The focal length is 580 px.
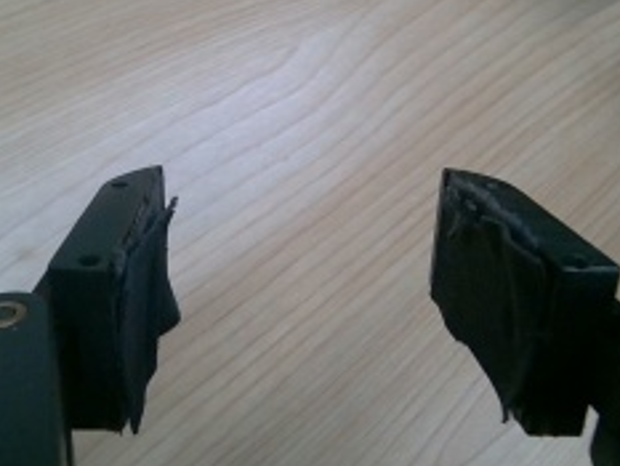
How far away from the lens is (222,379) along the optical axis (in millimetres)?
156

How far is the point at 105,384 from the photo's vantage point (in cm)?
7.5

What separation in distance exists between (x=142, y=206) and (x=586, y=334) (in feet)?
0.21

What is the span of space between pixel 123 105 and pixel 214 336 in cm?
7.2

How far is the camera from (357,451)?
0.17 m

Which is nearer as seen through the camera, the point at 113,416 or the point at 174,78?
the point at 113,416

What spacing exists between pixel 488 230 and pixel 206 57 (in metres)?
0.12

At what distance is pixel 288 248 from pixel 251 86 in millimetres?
54

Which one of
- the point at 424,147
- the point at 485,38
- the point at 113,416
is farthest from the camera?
the point at 485,38

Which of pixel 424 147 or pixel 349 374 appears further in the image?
pixel 424 147

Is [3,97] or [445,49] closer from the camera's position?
[3,97]

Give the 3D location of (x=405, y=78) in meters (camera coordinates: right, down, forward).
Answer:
(0.034, -0.055, 0.208)

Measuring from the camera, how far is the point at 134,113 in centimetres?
16.5

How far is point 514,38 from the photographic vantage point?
0.768 feet

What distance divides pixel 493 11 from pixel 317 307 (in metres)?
0.14

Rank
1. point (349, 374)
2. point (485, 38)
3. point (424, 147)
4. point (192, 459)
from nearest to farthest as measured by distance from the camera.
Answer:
point (192, 459), point (349, 374), point (424, 147), point (485, 38)

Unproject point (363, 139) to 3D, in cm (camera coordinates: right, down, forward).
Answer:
(1.7, -3.1, 19.4)

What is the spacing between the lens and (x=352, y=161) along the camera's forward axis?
0.19 metres

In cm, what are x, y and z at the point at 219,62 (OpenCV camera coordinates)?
(-2.9, -5.4, 18.0)

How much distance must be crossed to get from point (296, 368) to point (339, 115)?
83 mm

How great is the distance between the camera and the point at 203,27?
0.595 feet

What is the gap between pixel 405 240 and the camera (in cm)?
19.0

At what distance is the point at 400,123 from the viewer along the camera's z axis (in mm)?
201
